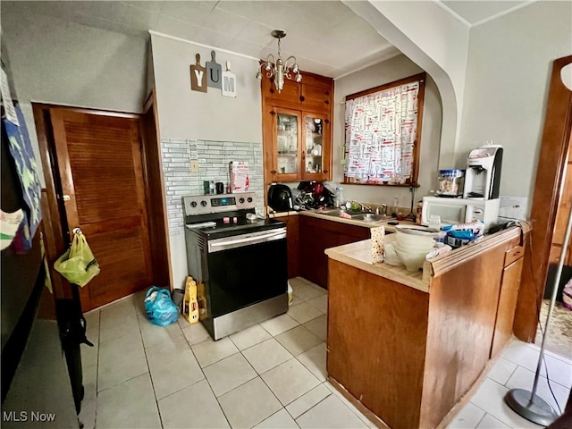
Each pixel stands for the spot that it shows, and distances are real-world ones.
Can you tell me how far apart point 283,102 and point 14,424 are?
3.00 meters

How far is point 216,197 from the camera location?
2.46 metres

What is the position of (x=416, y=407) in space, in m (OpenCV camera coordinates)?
(0.58, 0.86, 1.14)

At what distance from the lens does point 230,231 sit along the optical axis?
6.66ft

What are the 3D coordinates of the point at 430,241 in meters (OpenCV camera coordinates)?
(0.63, 0.12, 1.11)

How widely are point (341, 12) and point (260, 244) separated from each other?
1865mm

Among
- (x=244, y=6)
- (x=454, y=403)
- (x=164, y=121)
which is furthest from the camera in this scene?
(x=164, y=121)

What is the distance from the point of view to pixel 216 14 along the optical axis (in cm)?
188

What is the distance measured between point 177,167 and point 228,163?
497 mm

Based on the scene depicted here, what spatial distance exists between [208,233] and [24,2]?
199cm

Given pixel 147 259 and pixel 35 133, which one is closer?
pixel 35 133

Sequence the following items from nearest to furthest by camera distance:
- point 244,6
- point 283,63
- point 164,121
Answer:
point 244,6 → point 164,121 → point 283,63

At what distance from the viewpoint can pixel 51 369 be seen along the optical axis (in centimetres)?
74

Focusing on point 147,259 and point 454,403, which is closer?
point 454,403

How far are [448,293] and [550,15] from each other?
2.05m

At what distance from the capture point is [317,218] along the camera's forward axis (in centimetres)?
280

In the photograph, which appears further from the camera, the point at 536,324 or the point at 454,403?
the point at 536,324

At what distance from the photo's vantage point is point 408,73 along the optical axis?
251 cm

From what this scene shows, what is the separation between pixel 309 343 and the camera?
201 cm

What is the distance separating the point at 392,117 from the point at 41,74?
3134 millimetres

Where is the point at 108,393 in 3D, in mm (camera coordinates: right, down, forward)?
(-1097, 1108, 1570)

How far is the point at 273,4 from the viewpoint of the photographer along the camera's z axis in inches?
69.6

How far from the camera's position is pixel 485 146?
1861 mm
